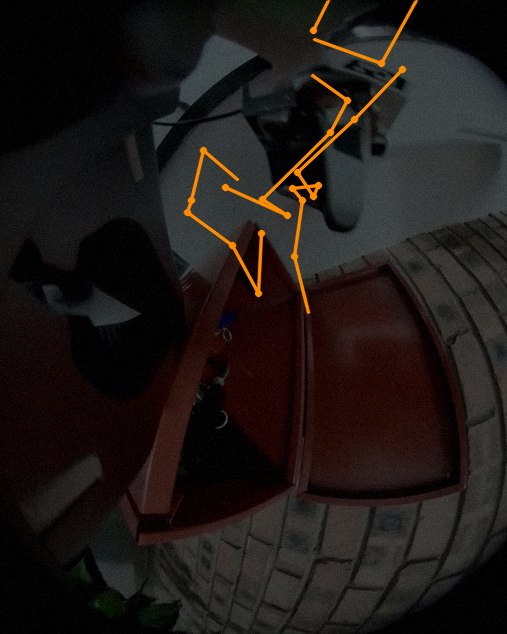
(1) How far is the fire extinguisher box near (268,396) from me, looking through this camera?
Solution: 21.9 cm
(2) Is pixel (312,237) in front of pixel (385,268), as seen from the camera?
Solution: No
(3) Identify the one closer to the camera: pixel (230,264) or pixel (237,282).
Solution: Pixel (230,264)
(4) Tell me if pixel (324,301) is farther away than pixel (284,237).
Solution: No
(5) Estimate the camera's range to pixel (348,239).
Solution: 28.0 cm
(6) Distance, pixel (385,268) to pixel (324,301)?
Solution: 14.1 cm
